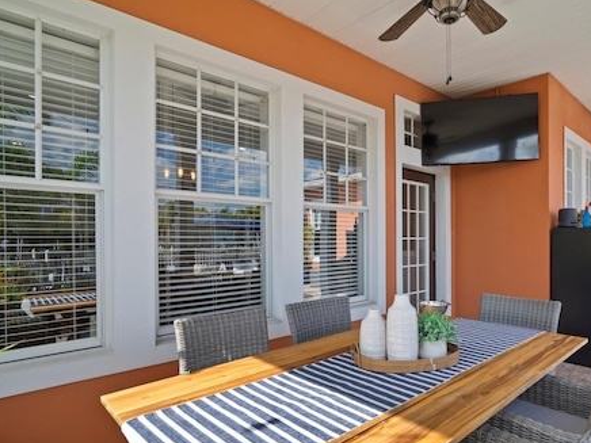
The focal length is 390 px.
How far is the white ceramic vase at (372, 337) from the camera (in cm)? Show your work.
Endpoints: (372, 308), (372, 359)
True size ~ 22.8 cm
Size in the image = 359 - 308 = 51 px
Depth = focal length * true size / size in the image = 390 * 22.8 / 51 = 174.4 cm
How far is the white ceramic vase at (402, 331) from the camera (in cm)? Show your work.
Endpoints: (402, 293), (402, 361)
True size ~ 29.4 cm
Size in the image = 361 - 293 = 68 px
Depth = focal length * true size / size in the image = 390 * 29.4 / 68 = 168.6 cm
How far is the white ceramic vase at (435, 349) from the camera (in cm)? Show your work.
Endpoints: (419, 349), (448, 349)
True size ~ 12.8 cm
Size in the image = 448 - 419 = 29 px
Depth = focal length * true size / size in the image = 390 * 12.8 / 29 = 172.1 cm
